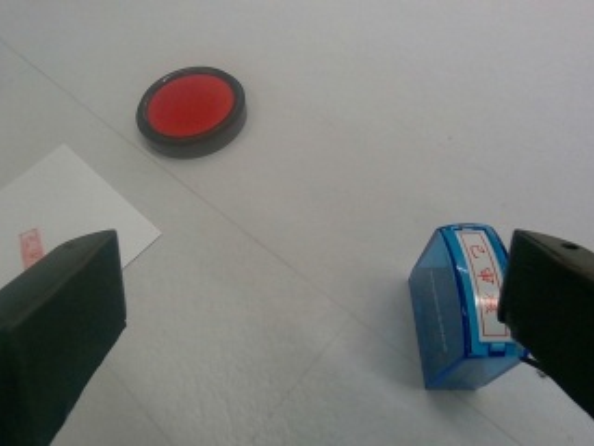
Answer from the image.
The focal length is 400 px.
Input: If I'm looking through this camera, how far away is the blue stamp at x=461, y=307? No need to be exact.
Output: I'd say 5 inches.
Input: Who is nearer to the camera, the surface at x=240, y=285 or the surface at x=188, y=145?
Output: The surface at x=240, y=285, it seems.
Input: Depth reading at the surface at x=251, y=51? No need to be exact.
Output: About 11 inches.
